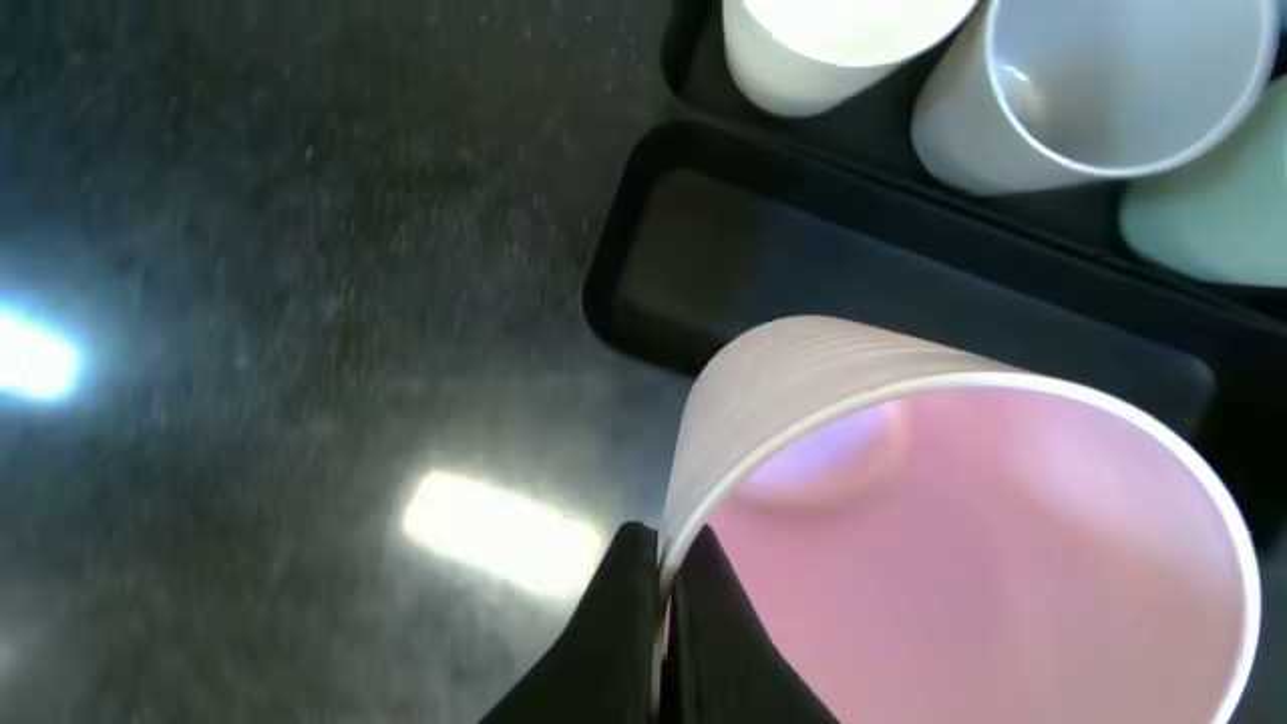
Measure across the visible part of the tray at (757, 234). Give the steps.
Real span ≈ 27.0 cm
Edge pixels: (606, 221), (1274, 424)
Span in the image = sqrt((1274 - 606)^2 + (424 - 221)^2) = 698 px
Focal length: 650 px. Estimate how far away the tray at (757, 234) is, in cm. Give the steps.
Depth = focal length * real span / span in the image = 650 * 27.0 / 698 = 25.1 cm
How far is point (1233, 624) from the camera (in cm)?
9.2
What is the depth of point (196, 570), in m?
0.274
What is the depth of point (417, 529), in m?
0.273
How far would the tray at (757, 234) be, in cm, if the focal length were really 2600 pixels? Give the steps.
Depth = focal length * real span / span in the image = 2600 * 27.0 / 698 = 100.6 cm
